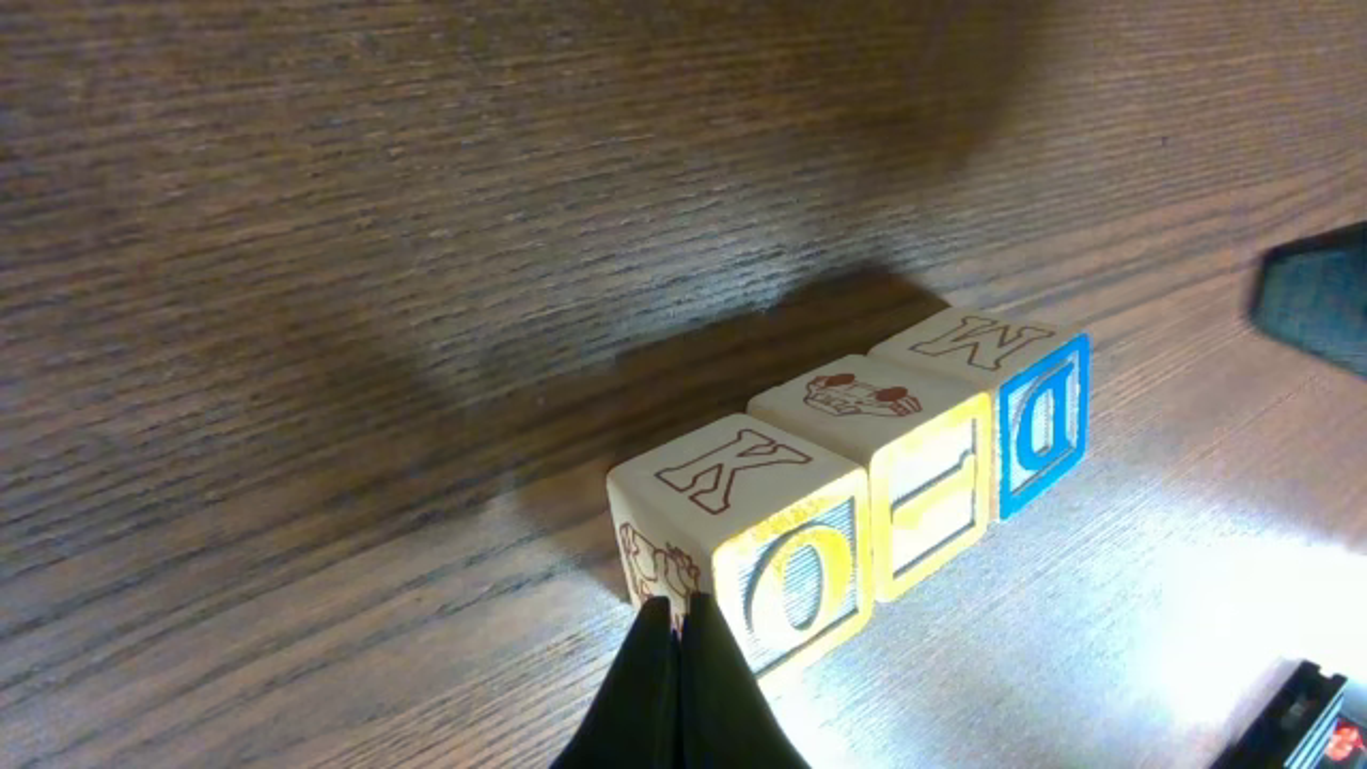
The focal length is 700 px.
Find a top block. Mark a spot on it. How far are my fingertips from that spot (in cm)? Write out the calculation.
Where the fingertips would meet: at (678, 631), depth ≈ 9.5 cm
Top block: at (1022, 359), depth ≈ 12.4 cm
Forward = object depth - fingertip depth = 12.4 - 9.5 = 2.9 cm
Right of the fingertips ≈ 6.1 cm
Down from the fingertips ≈ -3.8 cm
Distance = √(forward² + right² + down²) = √(2.9² + 6.1² + (-3.8)²) = 7.7 cm
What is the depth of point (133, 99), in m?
0.073
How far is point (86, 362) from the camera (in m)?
0.076
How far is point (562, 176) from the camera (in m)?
0.100
